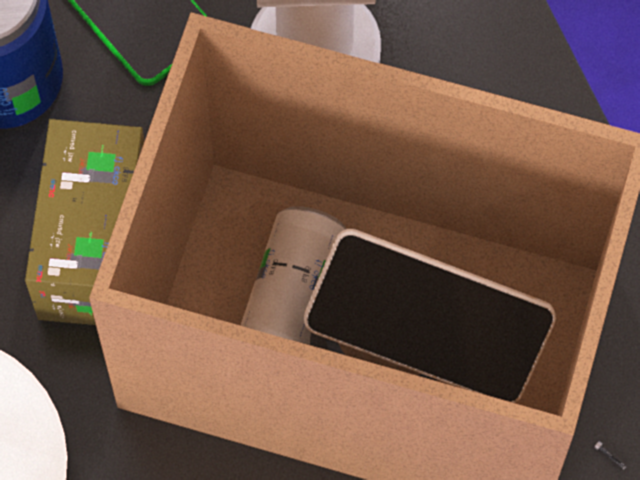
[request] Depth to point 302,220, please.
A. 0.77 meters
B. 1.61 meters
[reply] B
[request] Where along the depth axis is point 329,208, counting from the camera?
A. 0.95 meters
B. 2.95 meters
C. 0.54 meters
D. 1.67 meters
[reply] D
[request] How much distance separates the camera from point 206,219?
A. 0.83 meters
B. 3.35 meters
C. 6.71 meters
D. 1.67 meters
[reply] D
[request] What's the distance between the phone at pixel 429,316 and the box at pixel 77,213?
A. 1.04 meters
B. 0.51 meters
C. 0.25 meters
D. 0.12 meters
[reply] C
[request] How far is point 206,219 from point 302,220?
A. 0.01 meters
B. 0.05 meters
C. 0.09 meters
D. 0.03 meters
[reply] C
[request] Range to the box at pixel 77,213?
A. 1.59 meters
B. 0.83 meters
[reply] A
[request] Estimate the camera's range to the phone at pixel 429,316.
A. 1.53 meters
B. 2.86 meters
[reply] A
